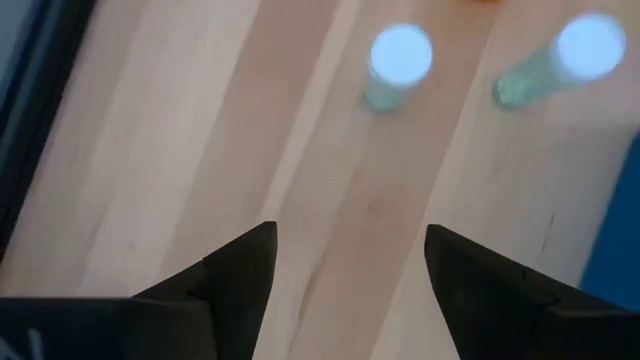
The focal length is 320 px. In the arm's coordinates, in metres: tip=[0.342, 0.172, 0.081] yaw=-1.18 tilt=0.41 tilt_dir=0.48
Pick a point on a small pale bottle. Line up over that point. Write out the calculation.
Small pale bottle: at (583, 54)
Going straight down, the gripper lands at: (346, 224)
Offset right in the picture ≈ 0.096 m
Offset up in the picture ≈ 0.072 m
Picture right, in the arm's axes = (cos(yaw), sin(yaw)) = (cos(-1.18), sin(-1.18)) = (0.381, -0.925)
Picture up, in the arm's axes = (-sin(yaw), cos(yaw)) = (0.925, 0.381)
Move = offset right × picture right + offset up × picture up = 0.096 × (0.381, -0.925) + 0.072 × (0.925, 0.381) = (0.103, -0.061) m
Goal = tip + move = (0.342, 0.172) + (0.103, -0.061) = (0.445, 0.111) m
Distance to move = √(0.103² + (-0.061)²) = 0.120 m
Lined up before moving (within 0.02 m)? 0.120 ≥ 0.02, so no
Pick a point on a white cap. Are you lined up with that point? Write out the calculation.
White cap: at (401, 58)
Going straight down, the gripper lands at: (346, 224)
Offset right in the picture ≈ 0.022 m
Offset up in the picture ≈ 0.071 m
Picture right, in the arm's axes = (cos(yaw), sin(yaw)) = (cos(-1.18), sin(-1.18)) = (0.381, -0.925)
Picture up, in the arm's axes = (-sin(yaw), cos(yaw)) = (0.925, 0.381)
Move = offset right × picture right + offset up × picture up = 0.022 × (0.381, -0.925) + 0.071 × (0.925, 0.381) = (0.074, 0.007) m
Goal = tip + move = (0.342, 0.172) + (0.074, 0.007) = (0.416, 0.179) m
Distance to move = √(0.074² + 0.007²) = 0.074 m
Lined up (within 0.02 m)? 0.074 ≥ 0.02, so no
